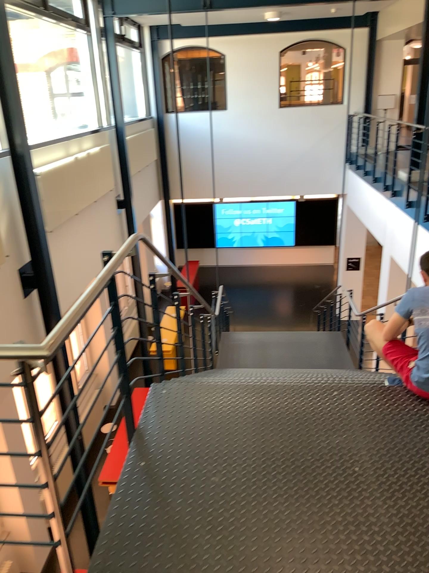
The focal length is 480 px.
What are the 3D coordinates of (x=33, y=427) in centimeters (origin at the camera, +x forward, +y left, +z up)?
(151, 57, -47)

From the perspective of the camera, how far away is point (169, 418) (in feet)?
8.32

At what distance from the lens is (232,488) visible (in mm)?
2072

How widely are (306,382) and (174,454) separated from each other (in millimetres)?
985

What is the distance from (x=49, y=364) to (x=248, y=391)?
1.42 meters

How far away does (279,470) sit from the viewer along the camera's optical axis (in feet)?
7.08

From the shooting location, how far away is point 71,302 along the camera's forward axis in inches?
75.0

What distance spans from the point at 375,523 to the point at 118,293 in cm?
156

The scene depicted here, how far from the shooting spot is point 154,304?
3.38 metres

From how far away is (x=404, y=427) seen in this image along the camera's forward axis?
7.82 feet

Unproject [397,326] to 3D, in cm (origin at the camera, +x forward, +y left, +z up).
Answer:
(270, -105, -26)

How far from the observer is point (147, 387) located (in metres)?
2.97

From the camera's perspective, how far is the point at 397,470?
2119mm

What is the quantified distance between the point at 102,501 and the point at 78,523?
227mm

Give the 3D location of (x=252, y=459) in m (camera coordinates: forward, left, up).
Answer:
(2.24, -0.18, -0.84)

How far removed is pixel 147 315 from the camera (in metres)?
3.25

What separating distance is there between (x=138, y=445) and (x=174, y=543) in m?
0.62

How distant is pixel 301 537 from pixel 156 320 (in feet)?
6.26
